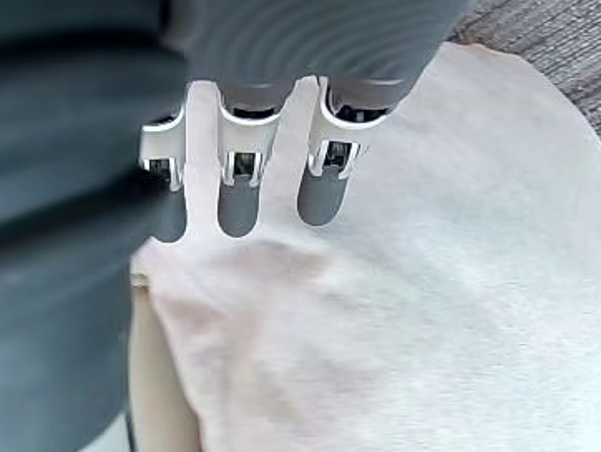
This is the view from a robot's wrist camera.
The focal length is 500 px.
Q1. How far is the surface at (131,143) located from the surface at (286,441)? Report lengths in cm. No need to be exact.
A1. 20

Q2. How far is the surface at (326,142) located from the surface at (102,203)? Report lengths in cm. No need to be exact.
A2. 11

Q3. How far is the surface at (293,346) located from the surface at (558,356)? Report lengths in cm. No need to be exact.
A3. 12

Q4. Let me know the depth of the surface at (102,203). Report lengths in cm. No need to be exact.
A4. 6

